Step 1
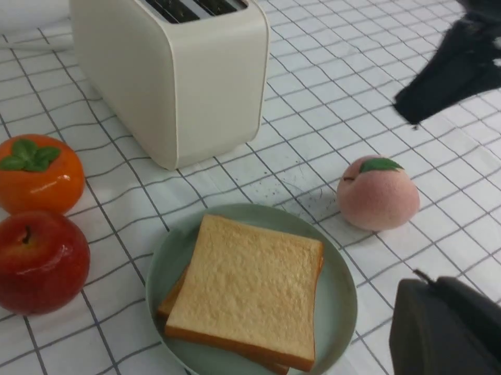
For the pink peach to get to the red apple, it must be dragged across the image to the left.
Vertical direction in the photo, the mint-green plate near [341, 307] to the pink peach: up.
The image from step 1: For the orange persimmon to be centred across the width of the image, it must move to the right.
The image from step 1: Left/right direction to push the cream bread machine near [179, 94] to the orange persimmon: left.
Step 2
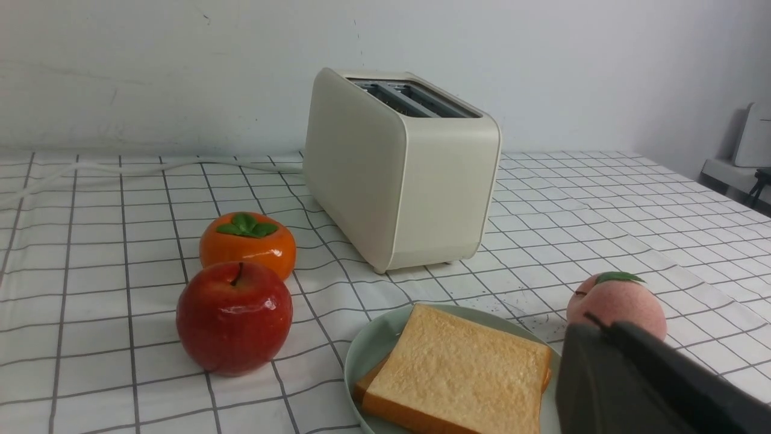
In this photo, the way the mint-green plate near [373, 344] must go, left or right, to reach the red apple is left.
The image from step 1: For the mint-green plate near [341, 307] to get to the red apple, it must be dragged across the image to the left.
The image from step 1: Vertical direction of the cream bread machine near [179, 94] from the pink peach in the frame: up
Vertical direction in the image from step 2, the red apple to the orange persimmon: up.
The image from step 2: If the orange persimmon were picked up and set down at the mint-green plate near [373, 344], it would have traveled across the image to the right.
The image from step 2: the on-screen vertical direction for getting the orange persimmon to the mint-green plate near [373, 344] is down
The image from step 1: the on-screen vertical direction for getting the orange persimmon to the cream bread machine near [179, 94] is up
